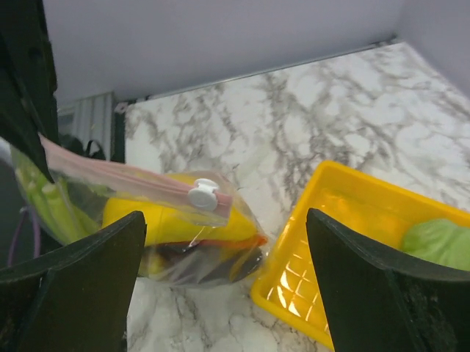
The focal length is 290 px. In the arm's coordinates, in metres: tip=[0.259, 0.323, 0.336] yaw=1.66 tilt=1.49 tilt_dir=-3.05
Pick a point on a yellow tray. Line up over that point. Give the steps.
Yellow tray: at (379, 209)
Going straight down, the gripper lands at: (248, 319)
Offset right in the picture ≈ 0.219 m
Offset up in the picture ≈ 0.155 m
Picture right, in the arm's axes = (cos(yaw), sin(yaw)) = (cos(1.66), sin(1.66)) = (-0.089, 0.996)
Picture up, in the arm's axes = (-sin(yaw), cos(yaw)) = (-0.996, -0.089)
Move = offset right × picture right + offset up × picture up = 0.219 × (-0.089, 0.996) + 0.155 × (-0.996, -0.089) = (-0.174, 0.204) m
New position = tip + move = (0.259, 0.323) + (-0.174, 0.204) = (0.085, 0.527) m
Length of the move = √((-0.174)² + 0.204²) = 0.268 m
Lined up before moving (within 0.02 m)? 0.268 ≥ 0.02, so no
